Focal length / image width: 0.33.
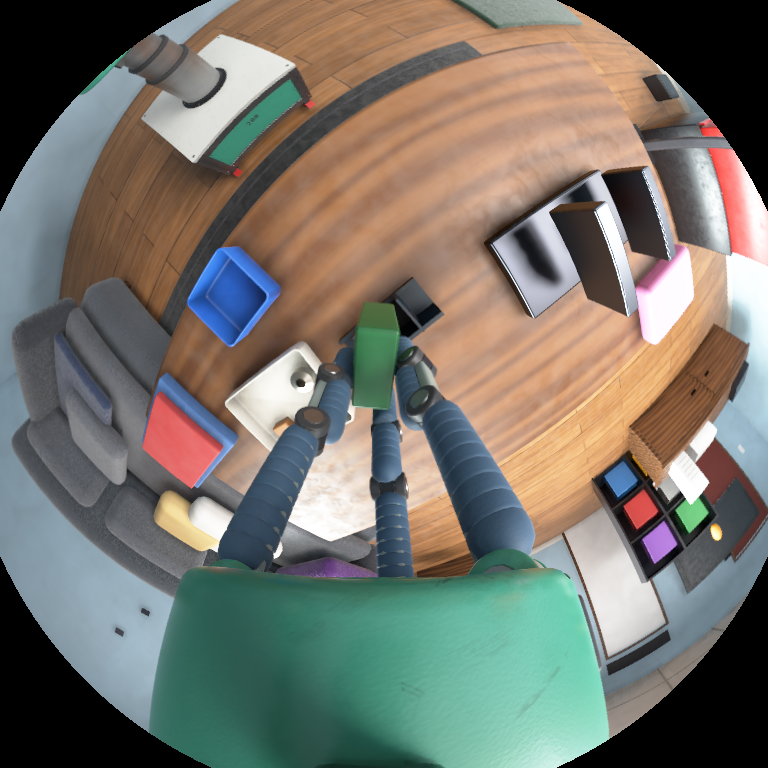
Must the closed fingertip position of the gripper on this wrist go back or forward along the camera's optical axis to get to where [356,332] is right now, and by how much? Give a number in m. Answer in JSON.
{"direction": "back", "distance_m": 0.046}

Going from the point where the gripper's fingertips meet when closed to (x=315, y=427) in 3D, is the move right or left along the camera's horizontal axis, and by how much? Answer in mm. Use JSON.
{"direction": "left", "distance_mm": 22}

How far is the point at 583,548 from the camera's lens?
2.171 m

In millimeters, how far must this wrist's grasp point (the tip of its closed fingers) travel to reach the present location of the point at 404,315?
187

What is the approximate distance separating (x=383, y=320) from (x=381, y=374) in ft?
0.095

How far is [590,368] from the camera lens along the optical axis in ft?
1.244

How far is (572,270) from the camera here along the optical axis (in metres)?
0.269

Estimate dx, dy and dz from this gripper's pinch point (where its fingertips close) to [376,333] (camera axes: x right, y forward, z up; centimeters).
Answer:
(0.1, -4.6, 1.8)

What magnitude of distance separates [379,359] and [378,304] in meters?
0.056

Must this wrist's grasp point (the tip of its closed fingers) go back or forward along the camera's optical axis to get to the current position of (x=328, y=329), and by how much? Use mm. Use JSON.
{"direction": "forward", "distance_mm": 175}

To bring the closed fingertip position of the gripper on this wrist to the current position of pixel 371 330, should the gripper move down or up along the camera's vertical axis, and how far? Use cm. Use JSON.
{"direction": "up", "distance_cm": 1.9}

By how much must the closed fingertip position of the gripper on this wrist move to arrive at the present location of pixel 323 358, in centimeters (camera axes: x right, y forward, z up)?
(-8.5, 19.8, 3.1)

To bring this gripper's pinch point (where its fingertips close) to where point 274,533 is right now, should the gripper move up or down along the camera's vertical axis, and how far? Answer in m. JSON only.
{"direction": "down", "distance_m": 0.048}

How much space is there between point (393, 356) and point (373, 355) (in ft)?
0.033

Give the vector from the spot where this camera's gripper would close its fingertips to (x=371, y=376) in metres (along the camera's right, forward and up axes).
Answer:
(-0.002, -0.034, -0.003)

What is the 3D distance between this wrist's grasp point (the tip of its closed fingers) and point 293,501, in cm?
10.8

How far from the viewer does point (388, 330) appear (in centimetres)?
12.1

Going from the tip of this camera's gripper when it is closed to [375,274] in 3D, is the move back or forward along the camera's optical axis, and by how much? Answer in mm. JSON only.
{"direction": "forward", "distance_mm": 139}

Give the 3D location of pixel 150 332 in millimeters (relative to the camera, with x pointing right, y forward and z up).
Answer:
(-1194, 888, 263)

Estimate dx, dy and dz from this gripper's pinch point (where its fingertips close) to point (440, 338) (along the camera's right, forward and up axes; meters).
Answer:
(0.085, 0.185, 0.058)
